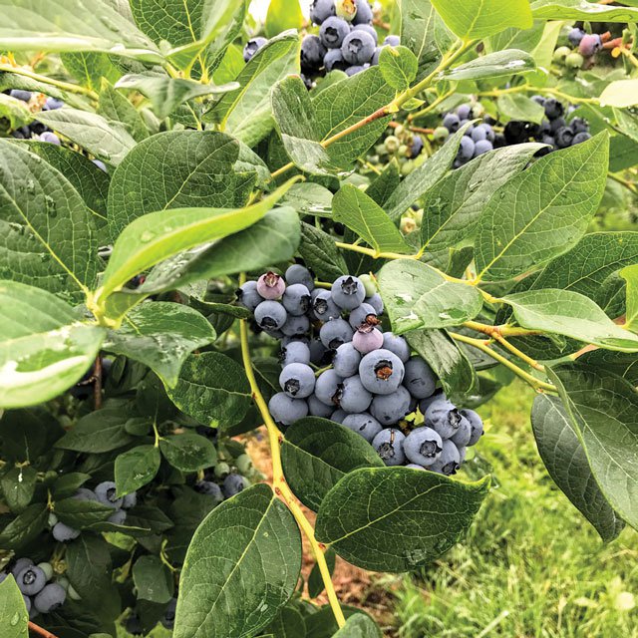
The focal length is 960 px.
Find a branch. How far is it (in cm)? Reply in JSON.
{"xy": [281, 481], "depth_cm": 37.6}
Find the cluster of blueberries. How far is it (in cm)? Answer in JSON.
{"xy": [356, 370], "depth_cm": 36.2}
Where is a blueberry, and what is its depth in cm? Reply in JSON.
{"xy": [381, 372], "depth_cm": 35.1}
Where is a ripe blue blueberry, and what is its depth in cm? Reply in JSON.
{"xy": [391, 407], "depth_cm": 36.2}
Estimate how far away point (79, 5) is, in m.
0.290
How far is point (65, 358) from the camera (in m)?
0.265
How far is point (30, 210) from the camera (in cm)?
31.0
